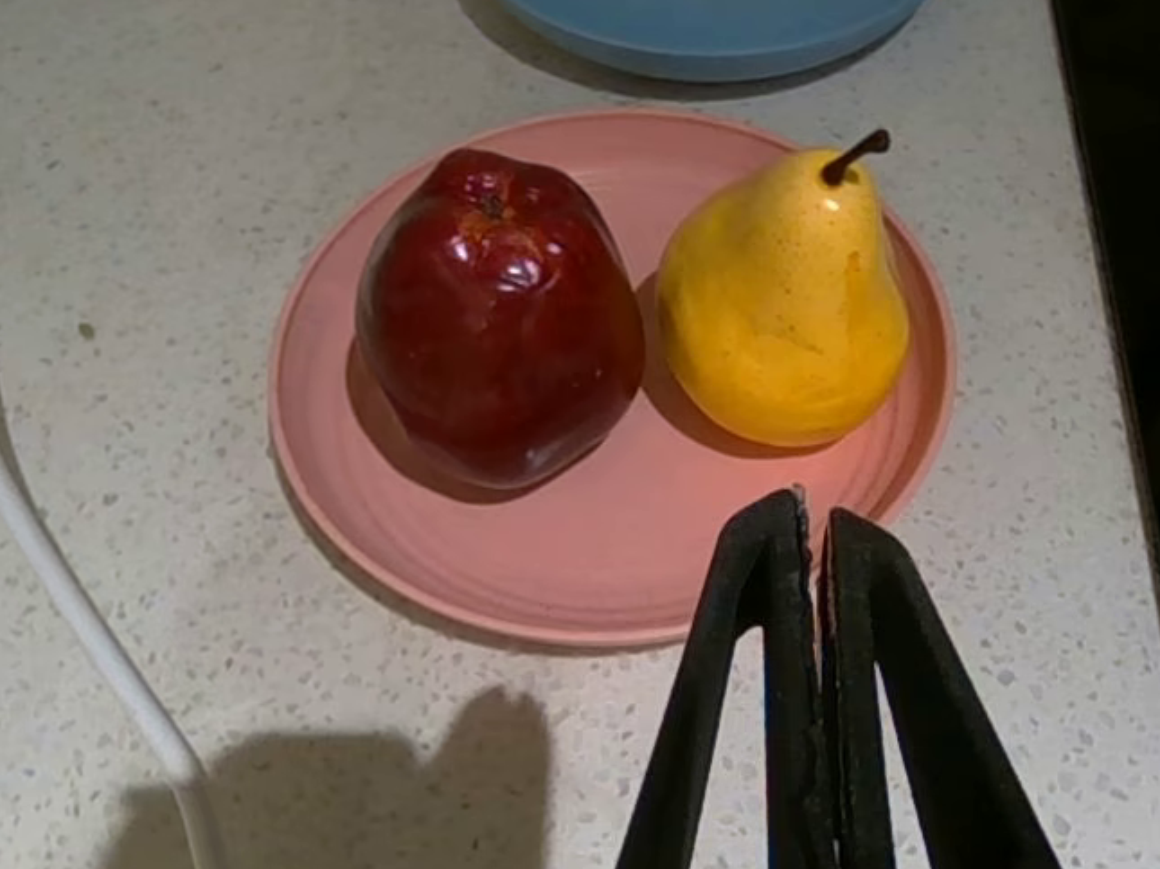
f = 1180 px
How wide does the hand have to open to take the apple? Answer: About 66mm
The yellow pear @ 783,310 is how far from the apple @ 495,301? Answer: About 70mm
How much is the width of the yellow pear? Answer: About 62mm
